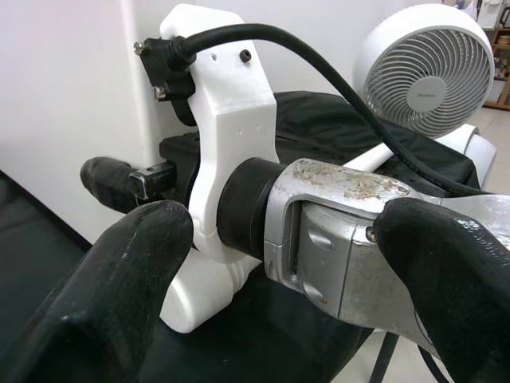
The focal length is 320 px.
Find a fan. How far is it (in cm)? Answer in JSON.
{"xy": [424, 72], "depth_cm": 60.8}
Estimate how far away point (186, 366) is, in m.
0.20
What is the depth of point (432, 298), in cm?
7.6
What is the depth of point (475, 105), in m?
0.63
